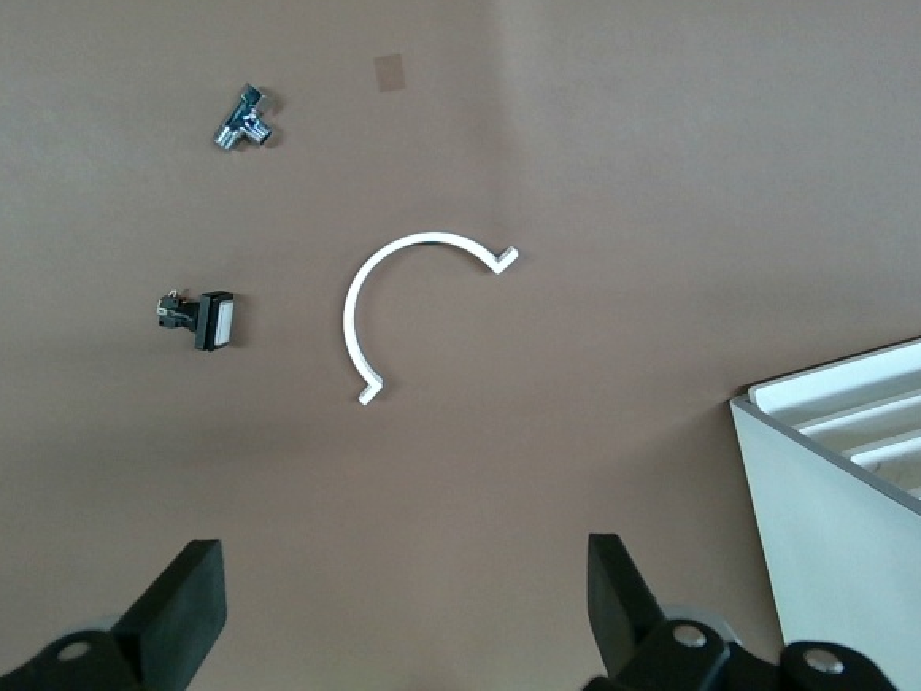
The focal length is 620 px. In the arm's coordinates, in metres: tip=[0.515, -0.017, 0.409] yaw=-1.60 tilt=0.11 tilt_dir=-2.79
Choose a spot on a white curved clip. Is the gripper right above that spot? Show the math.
White curved clip: at (497, 262)
Spot straight below the gripper: (418, 299)
Error right in the image ≈ 0.072 m
Error up in the image ≈ 0.034 m
Image right, in the arm's axes = (cos(yaw), sin(yaw)) = (cos(-1.60), sin(-1.60)) = (-0.029, -1.000)
Image up, in the arm's axes = (-sin(yaw), cos(yaw)) = (1.000, -0.029)
Move = error right * image right + error up * image up = 0.072 * (-0.029, -1.000) + 0.034 * (1.000, -0.029) = (0.032, -0.073) m
New position = tip + move = (0.515, -0.017) + (0.032, -0.073) = (0.547, -0.090) m
Length of the move = sqrt(0.032^2 + (-0.073)^2) = 0.080 m
Lined up (within 0.02 m)? 0.080 >= 0.02, so no
